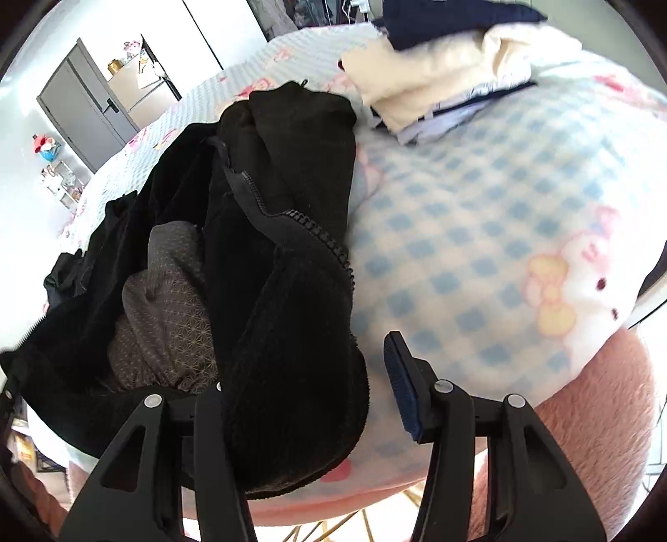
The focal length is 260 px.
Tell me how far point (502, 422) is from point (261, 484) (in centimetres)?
7.3

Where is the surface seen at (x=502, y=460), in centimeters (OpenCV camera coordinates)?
(4.6, 5.1, 4.5)

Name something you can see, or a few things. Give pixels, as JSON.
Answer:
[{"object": "jacket", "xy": [283, 233]}, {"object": "checked bedsheet", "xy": [479, 233]}]

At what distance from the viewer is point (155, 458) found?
0.040 meters

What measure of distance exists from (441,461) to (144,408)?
0.284 feet

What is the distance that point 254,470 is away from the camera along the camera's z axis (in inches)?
2.04

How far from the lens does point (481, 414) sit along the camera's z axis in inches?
2.50

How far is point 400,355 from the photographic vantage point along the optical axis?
9.2cm

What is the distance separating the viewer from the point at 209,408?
2.46 inches

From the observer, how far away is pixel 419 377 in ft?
0.264

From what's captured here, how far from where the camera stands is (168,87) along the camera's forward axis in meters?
1.284

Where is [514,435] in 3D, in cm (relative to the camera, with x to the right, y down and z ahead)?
(5.0, 4.5, 4.7)

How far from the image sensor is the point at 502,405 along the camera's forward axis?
6.4 cm
